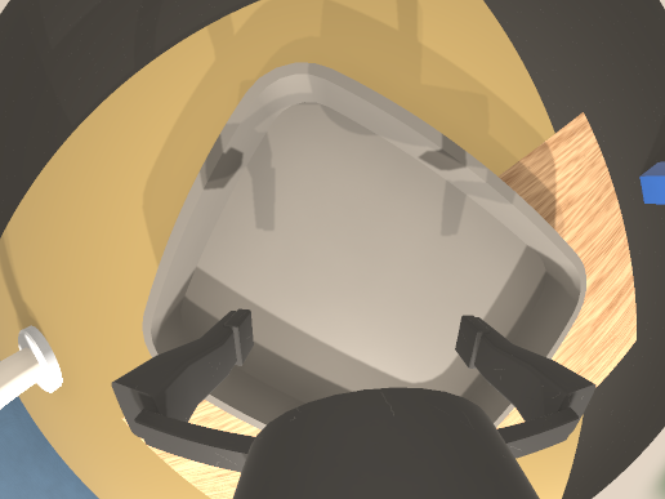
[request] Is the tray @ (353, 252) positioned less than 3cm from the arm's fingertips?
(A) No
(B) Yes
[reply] (A)
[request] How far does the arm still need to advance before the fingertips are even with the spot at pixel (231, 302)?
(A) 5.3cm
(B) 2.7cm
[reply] (A)
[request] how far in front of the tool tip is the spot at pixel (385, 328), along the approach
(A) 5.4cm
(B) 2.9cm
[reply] (A)
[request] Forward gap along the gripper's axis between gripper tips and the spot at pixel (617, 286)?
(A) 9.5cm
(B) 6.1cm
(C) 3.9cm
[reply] (B)
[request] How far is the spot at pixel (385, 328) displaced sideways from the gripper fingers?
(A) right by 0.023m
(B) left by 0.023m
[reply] (A)
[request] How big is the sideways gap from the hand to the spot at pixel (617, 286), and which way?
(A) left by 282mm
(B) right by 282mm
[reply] (B)
